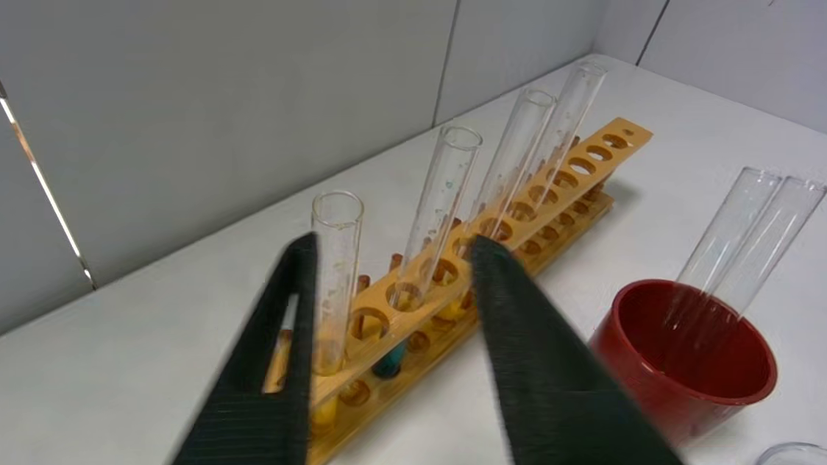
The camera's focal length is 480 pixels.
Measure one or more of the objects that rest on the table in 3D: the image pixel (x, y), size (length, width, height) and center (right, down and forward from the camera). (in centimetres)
- red cup: [633, 341]; [8.1, 8.0, 9.0]; [14.1, 8.9, 30.0] cm

